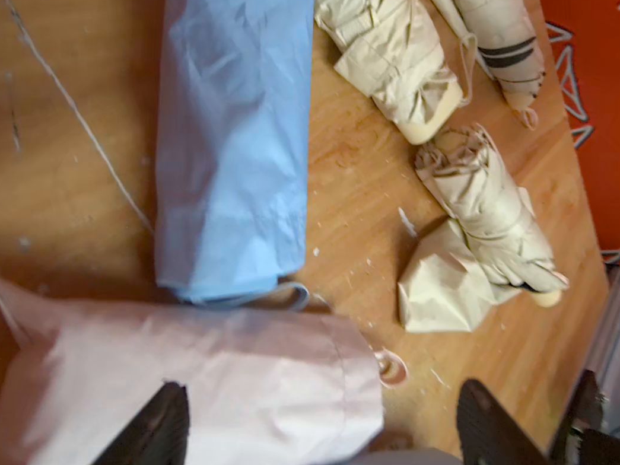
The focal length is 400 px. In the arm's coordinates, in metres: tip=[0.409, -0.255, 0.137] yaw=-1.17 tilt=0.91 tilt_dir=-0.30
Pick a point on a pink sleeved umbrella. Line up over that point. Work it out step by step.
Pink sleeved umbrella: pixel (239, 384)
Going straight down, the gripper lands at: (192, 342)
Offset right in the picture: about 0.019 m
Offset up in the picture: about -0.017 m
Picture right, in the arm's axes = (cos(yaw), sin(yaw)) = (cos(-1.17), sin(-1.17)) = (0.390, -0.921)
Picture up, in the arm's axes = (-sin(yaw), cos(yaw)) = (0.921, 0.390)
Move = offset right * picture right + offset up * picture up = 0.019 * (0.390, -0.921) + (-0.017) * (0.921, 0.390) = (-0.008, -0.024) m
New position = tip + move = (0.409, -0.255) + (-0.008, -0.024) = (0.401, -0.279) m
Distance to move = sqrt((-0.008)^2 + (-0.024)^2) = 0.025 m
Lined up before the move (within 0.02 m)? 0.025 >= 0.02, so no
